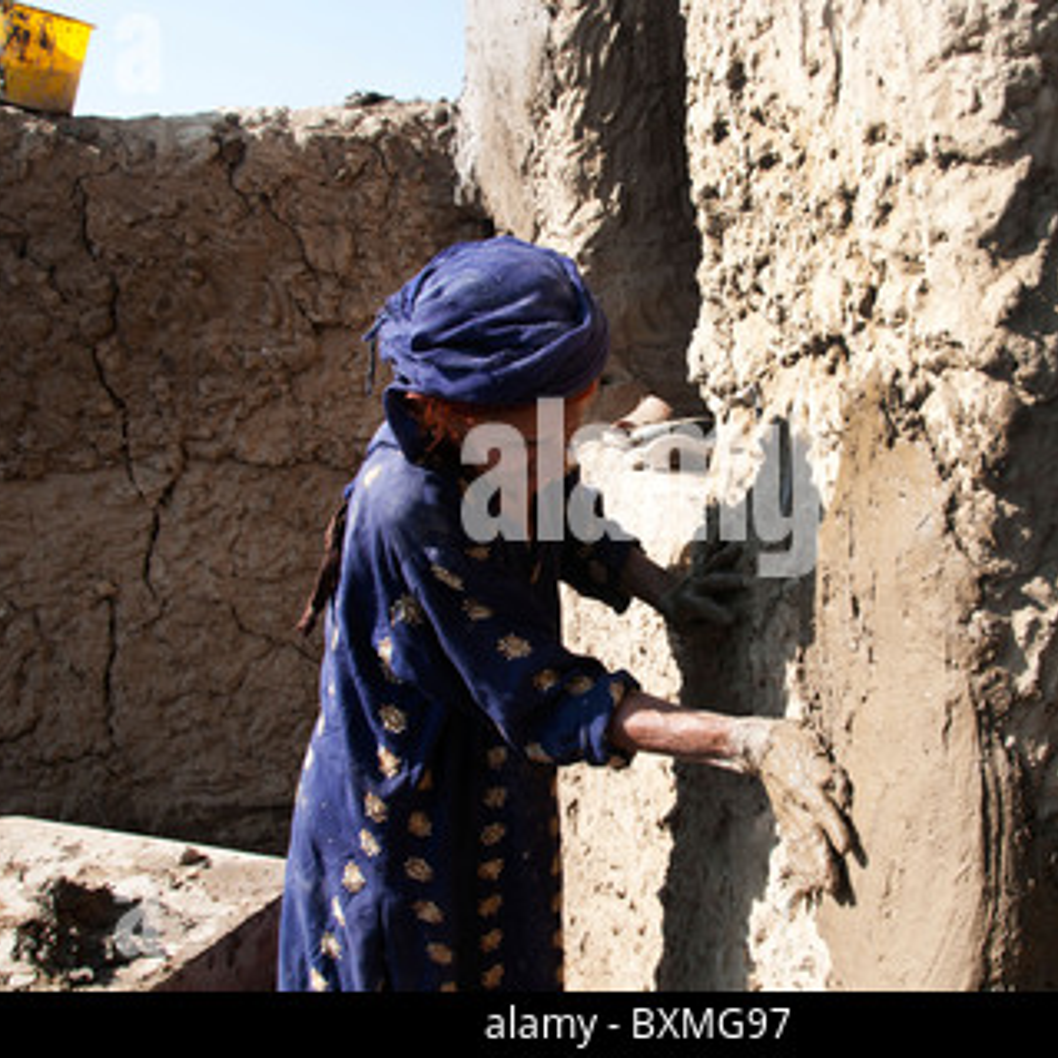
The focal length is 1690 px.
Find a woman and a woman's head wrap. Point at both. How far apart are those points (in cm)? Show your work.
Woman: pixel (479, 664), depth ≈ 188.5 cm
Woman's head wrap: pixel (492, 326), depth ≈ 185.0 cm
Difference across the image ≈ 37.3 cm
Depth difference = 188.5 - 185.0 = 3.5 cm
Straight-line distance = √(difference across the image² + depth difference²) = √(37.3² + 3.5²) = 37.5 cm
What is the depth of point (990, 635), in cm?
169.0
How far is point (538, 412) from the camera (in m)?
1.909
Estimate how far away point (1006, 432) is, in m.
1.661
